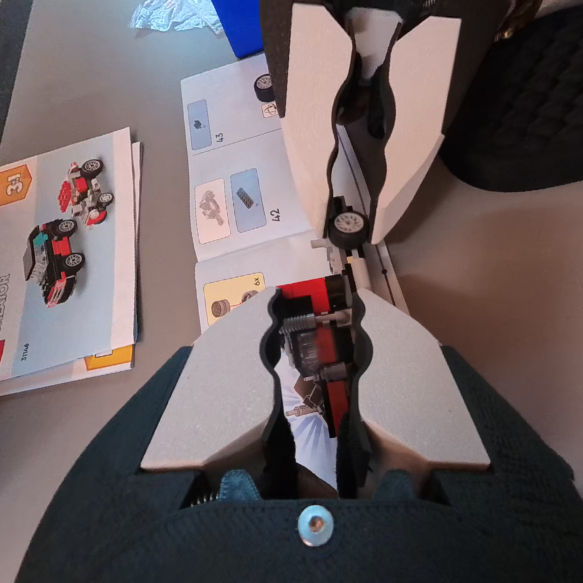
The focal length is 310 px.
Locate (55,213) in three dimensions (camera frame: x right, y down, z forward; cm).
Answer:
(-18.8, -6.1, 27.3)

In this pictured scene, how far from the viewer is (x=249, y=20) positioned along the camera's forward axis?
0.909 ft

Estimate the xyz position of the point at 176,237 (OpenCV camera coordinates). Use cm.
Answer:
(-8.2, -3.8, 23.8)

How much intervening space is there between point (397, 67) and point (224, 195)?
0.15m

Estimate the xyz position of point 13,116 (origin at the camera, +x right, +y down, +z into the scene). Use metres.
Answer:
(-0.269, -0.168, 0.343)

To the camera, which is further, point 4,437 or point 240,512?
point 4,437

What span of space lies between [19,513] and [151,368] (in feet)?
0.35

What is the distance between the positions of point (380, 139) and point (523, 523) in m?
0.24

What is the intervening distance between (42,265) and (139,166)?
0.349ft

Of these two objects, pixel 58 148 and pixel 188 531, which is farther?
pixel 58 148

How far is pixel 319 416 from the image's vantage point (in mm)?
164

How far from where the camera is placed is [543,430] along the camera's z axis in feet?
0.45

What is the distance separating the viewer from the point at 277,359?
0.353 ft

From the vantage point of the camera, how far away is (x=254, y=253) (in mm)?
216

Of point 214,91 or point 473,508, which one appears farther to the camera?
point 214,91

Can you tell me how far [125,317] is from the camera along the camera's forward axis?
21.5cm

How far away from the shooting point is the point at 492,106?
19.6 centimetres

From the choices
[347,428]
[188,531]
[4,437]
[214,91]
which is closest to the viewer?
[188,531]

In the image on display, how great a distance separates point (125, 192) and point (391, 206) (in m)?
0.22

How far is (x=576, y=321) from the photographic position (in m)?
0.15

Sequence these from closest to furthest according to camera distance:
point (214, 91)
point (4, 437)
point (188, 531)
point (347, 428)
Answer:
1. point (188, 531)
2. point (347, 428)
3. point (4, 437)
4. point (214, 91)

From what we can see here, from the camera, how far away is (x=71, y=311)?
0.23 m
